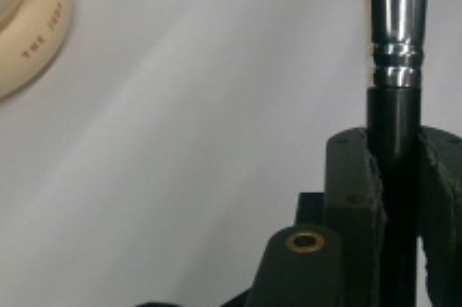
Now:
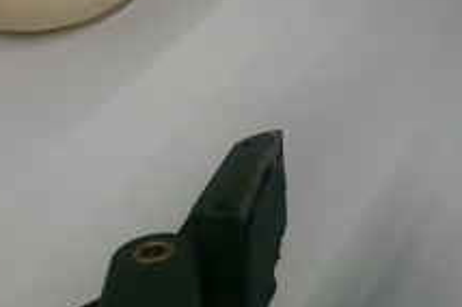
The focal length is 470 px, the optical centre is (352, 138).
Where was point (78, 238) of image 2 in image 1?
out of view
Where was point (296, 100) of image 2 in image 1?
[232, 153]
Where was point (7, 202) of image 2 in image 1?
out of view
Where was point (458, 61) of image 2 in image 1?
hidden
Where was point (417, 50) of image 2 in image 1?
[341, 88]
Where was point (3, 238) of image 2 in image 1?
out of view
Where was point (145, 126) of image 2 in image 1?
[89, 198]
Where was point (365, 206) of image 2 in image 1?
hidden
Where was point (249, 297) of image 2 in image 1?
on the gripper
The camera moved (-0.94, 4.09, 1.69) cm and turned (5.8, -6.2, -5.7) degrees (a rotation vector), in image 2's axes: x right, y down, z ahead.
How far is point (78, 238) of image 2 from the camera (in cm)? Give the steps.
Match in image 1: out of view, so can't triangulate
Estimated depth ≈ 16.4 cm
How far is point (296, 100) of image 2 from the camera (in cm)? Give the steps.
Match in image 1: (232, 153)
Lens distortion: small
Corrected for the turn = (232, 153) rotated by (-5.8, 6.2, 5.7) degrees = (281, 191)
Parallax in y = 191 - 100 = 91 px
Pixels from centre = 191 - 138 = 53 px
Depth = (focal length · move down - pixels from centre · move ahead) / parallax = (470 · 4.09 - 53 · 1.69) / 91 = (1922.3 - 89.57) / 91 = 1832.73 / 91 = 20.1 cm
